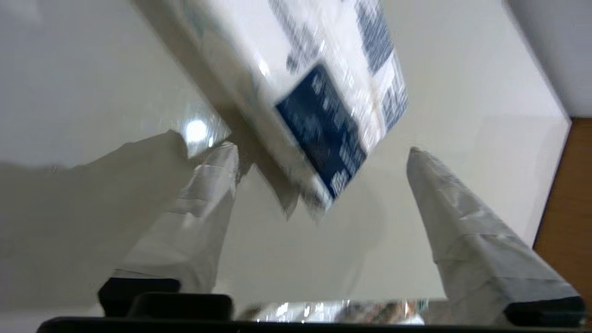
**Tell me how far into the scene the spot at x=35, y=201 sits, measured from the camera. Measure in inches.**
About 6 in from the camera.

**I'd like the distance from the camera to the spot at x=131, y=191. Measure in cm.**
About 17 cm from the camera.

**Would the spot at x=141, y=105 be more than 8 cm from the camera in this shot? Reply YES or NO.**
YES.

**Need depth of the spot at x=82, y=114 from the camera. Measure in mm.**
153 mm.

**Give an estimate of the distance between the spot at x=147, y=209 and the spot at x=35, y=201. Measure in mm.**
The distance is about 49 mm.

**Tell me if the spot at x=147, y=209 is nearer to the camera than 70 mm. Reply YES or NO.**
NO.

